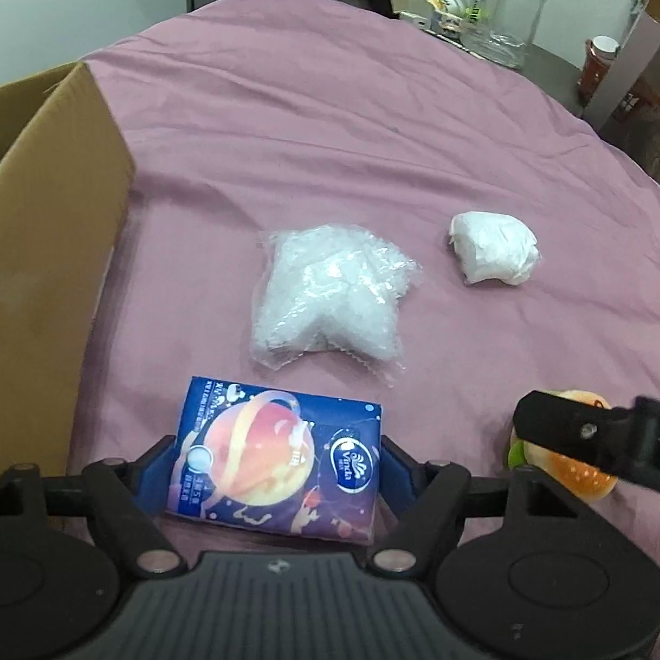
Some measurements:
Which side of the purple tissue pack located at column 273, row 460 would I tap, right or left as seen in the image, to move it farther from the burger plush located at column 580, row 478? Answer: Right.
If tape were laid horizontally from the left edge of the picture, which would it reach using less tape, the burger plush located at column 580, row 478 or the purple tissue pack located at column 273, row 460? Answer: The purple tissue pack.
